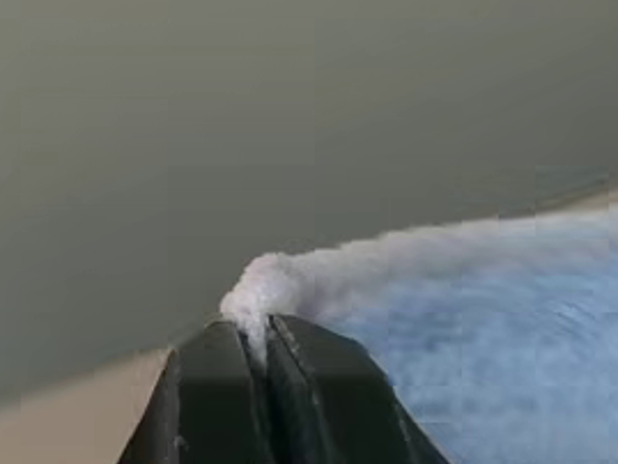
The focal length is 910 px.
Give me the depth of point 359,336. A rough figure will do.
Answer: 10 cm
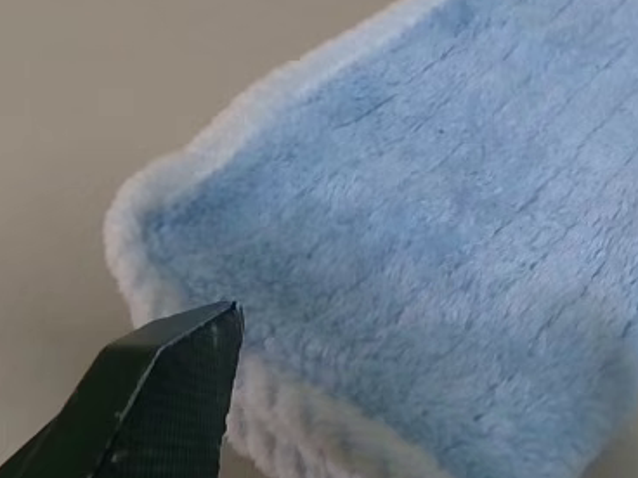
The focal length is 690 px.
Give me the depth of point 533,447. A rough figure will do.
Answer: 11 cm
